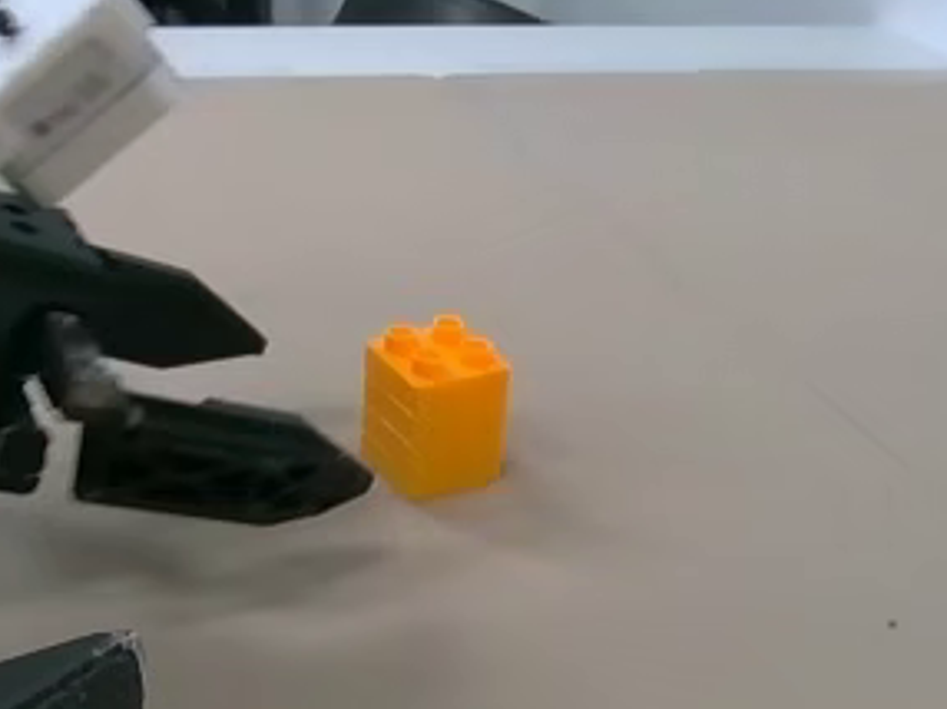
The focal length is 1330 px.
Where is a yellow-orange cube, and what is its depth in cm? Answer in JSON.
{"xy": [432, 376], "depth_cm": 34.5}
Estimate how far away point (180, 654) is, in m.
0.301
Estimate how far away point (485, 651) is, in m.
0.313
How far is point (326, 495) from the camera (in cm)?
34.8
